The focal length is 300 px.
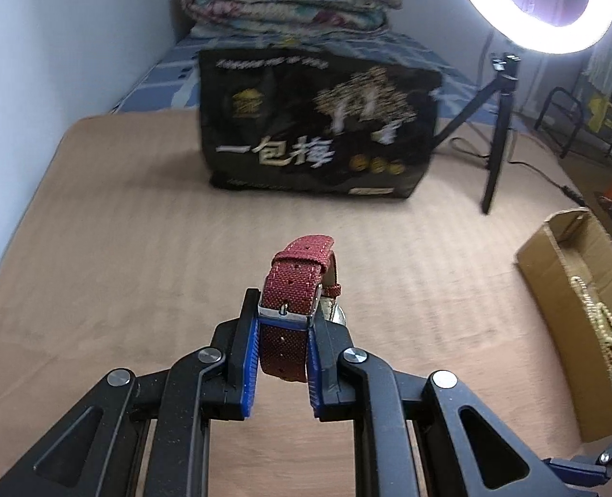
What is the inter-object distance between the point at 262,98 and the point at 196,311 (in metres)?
0.194

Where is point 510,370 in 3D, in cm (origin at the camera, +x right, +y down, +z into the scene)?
(19.1, 11.6, 20.8)

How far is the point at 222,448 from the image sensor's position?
16.0 centimetres

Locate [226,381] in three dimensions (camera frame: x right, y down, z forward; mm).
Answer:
(-21, 37, 74)

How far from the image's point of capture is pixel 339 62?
0.721 ft

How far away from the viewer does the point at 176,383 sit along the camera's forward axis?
67mm

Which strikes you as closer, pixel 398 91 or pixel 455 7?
pixel 398 91

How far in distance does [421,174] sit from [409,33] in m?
1.473

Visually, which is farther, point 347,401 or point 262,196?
point 262,196

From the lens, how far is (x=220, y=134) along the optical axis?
0.258 metres

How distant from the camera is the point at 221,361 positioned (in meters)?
0.078

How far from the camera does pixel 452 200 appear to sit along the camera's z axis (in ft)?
1.116

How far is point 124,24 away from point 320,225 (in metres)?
0.621

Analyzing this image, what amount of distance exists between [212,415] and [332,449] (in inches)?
5.72

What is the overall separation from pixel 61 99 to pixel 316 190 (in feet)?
1.355

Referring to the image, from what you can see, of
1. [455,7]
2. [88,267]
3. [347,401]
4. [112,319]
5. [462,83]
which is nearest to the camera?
[347,401]

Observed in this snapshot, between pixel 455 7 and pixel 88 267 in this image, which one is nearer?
pixel 88 267

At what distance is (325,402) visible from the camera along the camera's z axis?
7.1 centimetres

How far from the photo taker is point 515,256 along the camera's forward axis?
0.925 feet

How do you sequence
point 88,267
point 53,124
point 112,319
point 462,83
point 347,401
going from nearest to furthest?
1. point 347,401
2. point 112,319
3. point 88,267
4. point 53,124
5. point 462,83

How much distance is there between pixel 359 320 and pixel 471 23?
73.59 inches

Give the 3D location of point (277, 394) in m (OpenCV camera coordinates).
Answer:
(-0.018, 0.103, 0.190)

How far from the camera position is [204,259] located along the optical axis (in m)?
0.250
